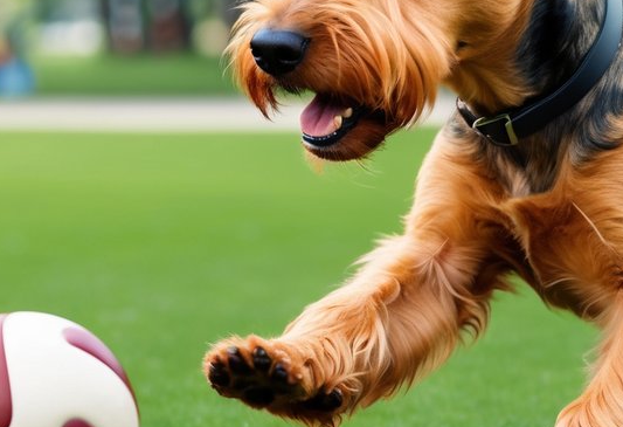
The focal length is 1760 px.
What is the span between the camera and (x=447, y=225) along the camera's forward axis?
202 inches

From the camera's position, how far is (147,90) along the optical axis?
39.4m

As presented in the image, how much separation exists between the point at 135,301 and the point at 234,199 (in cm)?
597

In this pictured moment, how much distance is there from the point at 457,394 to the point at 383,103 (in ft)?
10.5

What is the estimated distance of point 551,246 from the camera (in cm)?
497

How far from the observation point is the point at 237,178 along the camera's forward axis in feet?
59.5

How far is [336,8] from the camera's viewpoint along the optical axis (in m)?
4.48

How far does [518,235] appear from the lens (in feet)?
16.5

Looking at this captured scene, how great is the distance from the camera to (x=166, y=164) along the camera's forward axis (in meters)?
19.6

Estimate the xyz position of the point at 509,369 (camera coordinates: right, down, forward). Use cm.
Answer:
(92, 73, 819)

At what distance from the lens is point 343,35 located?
445 centimetres

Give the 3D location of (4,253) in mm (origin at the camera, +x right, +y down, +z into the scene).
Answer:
(-2091, 269, 12233)

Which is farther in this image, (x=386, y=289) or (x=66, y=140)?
(x=66, y=140)

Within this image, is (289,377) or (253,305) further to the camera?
(253,305)

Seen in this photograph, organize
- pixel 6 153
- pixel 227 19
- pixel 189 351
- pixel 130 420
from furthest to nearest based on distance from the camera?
pixel 227 19
pixel 6 153
pixel 189 351
pixel 130 420

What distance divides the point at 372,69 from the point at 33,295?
6.09m

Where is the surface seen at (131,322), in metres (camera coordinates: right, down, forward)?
(-0.94, 0.57, 9.35)

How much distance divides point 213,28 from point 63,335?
71.3m

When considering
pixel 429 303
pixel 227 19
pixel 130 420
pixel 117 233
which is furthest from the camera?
pixel 227 19

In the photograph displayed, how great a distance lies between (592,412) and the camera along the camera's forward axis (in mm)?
4714

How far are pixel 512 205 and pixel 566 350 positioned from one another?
4.02 m

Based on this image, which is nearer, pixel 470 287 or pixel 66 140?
pixel 470 287

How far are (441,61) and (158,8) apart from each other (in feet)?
182
